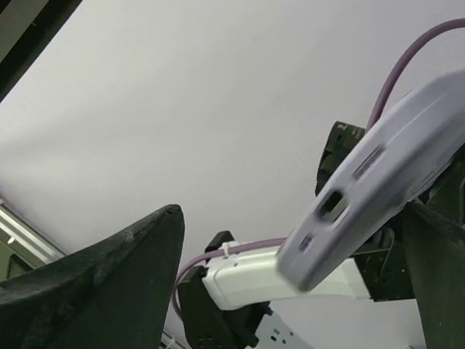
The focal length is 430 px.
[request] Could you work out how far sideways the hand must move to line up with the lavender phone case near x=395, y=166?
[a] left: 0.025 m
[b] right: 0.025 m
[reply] b
